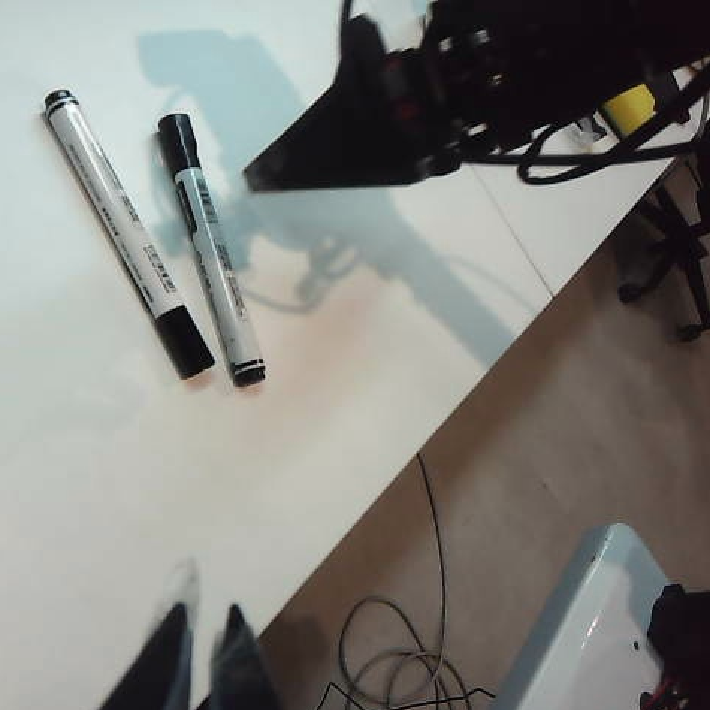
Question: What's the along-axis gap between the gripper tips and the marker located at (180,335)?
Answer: Roughly 210 millimeters

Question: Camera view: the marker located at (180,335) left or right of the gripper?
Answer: Left

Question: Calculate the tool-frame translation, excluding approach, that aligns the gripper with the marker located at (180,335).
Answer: Left 34 millimeters, down 60 millimeters

